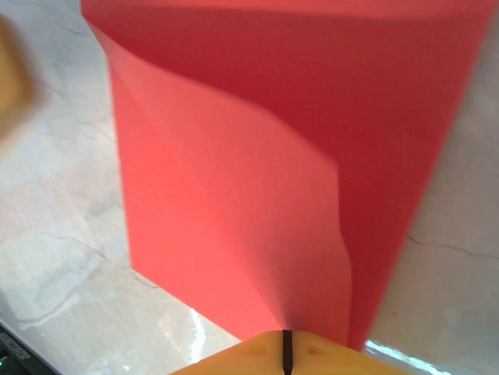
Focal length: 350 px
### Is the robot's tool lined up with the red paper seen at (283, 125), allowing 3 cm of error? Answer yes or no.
no

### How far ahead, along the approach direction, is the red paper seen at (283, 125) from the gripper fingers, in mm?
8

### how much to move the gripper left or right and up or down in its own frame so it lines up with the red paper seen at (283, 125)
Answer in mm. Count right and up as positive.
[-1, 57]

